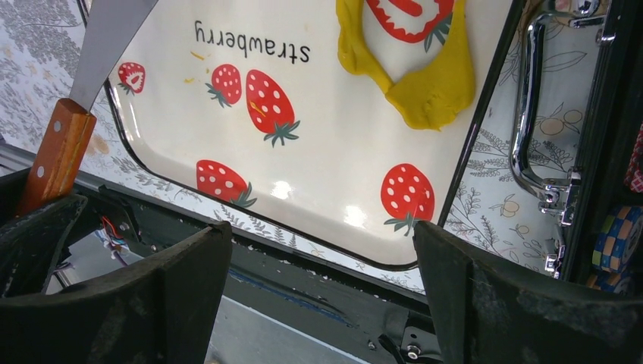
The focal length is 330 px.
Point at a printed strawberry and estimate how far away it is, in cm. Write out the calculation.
Pixel: (220, 182)
Endpoints: (219, 199), (231, 169)
Size in the image = sqrt((231 - 219)^2 + (199 - 169)^2) = 32 px
True size ≈ 3.5 cm
Depth = focal length * true size / size in the image = 330 * 3.5 / 32 = 36.1 cm
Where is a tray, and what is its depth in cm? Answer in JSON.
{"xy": [331, 170], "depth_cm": 27.5}
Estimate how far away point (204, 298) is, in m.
0.114
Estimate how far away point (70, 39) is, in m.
0.351
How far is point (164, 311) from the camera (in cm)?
8.7
